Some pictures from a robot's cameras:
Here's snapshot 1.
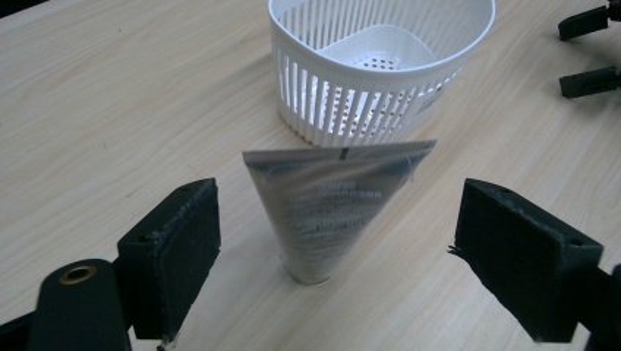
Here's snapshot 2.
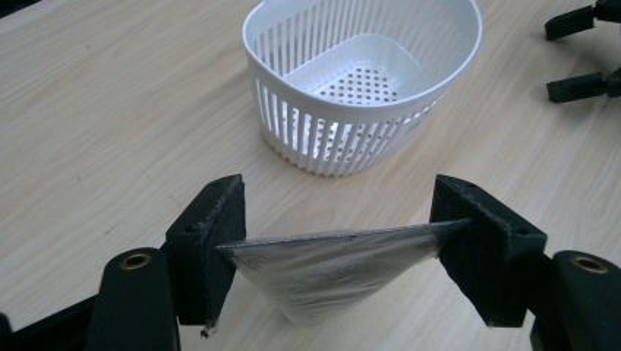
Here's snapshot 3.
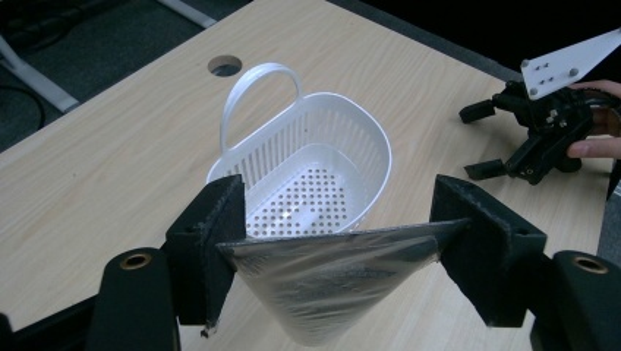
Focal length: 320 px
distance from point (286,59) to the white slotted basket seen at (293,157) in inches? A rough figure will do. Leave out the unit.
8
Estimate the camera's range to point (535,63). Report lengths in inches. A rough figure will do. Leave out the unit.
13
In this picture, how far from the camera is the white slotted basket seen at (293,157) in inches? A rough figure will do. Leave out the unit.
14
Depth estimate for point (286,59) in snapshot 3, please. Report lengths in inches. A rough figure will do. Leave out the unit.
19
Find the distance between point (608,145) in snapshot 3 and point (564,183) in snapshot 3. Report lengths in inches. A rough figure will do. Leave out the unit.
4
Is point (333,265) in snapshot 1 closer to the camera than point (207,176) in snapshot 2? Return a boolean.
true
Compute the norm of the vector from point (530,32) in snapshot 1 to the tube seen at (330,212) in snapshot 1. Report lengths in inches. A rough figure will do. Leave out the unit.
16
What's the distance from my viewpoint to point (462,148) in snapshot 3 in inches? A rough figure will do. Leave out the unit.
16
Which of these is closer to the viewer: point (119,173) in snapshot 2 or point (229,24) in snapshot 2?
point (119,173) in snapshot 2
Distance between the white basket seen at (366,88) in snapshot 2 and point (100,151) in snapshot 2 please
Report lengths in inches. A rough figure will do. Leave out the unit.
9
